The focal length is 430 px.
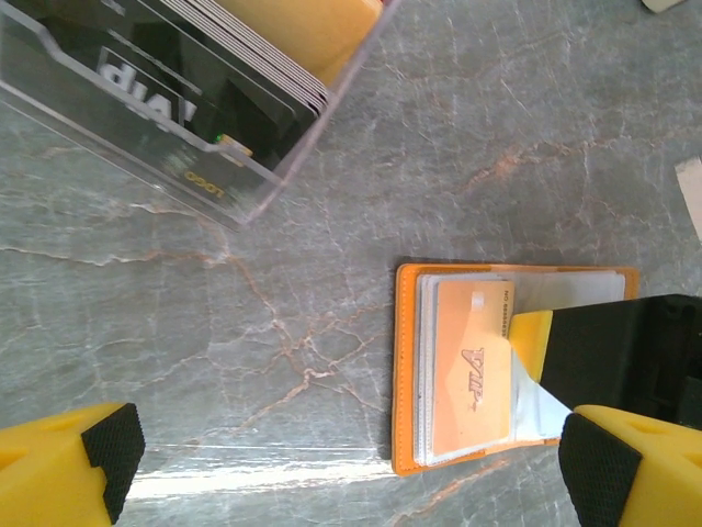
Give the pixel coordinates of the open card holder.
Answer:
(572,288)

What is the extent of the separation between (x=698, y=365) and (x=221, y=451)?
7.28 inches

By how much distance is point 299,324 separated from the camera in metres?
0.20

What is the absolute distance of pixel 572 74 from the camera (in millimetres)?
248

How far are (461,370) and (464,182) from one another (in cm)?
9.7

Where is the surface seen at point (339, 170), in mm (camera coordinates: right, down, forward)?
(-3, -43, 199)

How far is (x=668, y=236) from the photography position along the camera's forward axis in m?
0.29

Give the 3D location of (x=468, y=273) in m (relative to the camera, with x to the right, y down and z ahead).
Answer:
(0.063, 0.005, 0.220)

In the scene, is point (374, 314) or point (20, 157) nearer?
point (20, 157)

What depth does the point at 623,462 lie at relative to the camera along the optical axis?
74 millimetres

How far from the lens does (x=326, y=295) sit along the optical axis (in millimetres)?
200

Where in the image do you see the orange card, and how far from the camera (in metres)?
(466, 374), 0.220 metres

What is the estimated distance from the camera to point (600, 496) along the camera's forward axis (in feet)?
0.26

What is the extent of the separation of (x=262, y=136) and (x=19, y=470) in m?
0.11

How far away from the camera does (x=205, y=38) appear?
123 mm

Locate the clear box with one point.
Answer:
(259, 202)

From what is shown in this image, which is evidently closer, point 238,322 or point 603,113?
point 238,322

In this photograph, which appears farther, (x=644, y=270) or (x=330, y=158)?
(x=644, y=270)

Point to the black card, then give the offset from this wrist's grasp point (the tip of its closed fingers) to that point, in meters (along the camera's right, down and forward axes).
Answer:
(163,88), offset (-0.059, -0.091, 0.043)

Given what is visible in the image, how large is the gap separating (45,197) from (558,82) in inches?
10.27

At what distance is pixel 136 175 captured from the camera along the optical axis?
0.17 m
